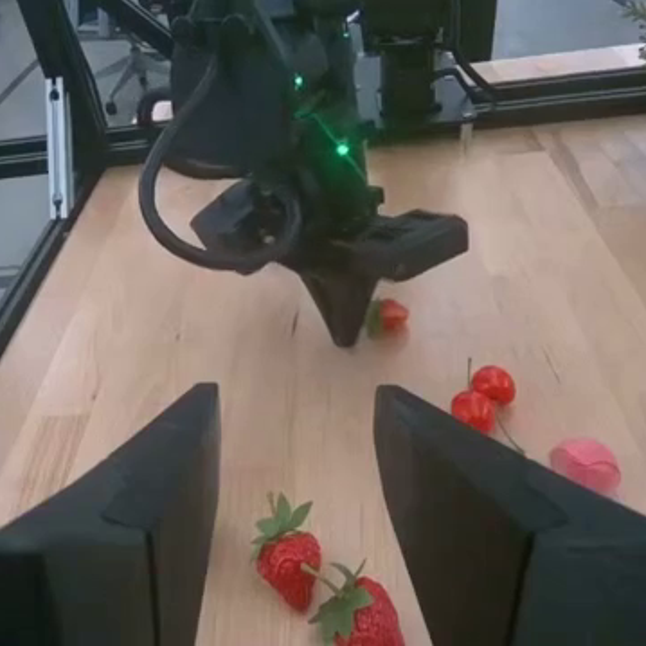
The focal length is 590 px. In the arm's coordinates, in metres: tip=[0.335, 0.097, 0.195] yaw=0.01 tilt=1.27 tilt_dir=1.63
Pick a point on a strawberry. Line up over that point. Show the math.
Strawberry: at (393, 317)
Spot straight below the gripper: below the image
Gap right in the image ≈ 0.063 m
Gap up in the image ≈ 0.253 m
Image right, in the arm's axes = (cos(yaw), sin(yaw)) = (cos(0.01), sin(0.01)) = (1.000, 0.010)
Image up, in the arm's axes = (-sin(yaw), cos(yaw)) = (-0.010, 1.000)
Move = gap right · image right + gap up · image up = 0.063 · (1.000, 0.010) + 0.253 · (-0.010, 1.000) = (0.060, 0.254) m
New position = tip + move = (0.335, 0.097) + (0.060, 0.254) = (0.395, 0.351) m
Length of the move = √(0.060² + 0.254²) = 0.261 m
Already lined up (within 0.02 m)? 0.261 ≥ 0.02, so no
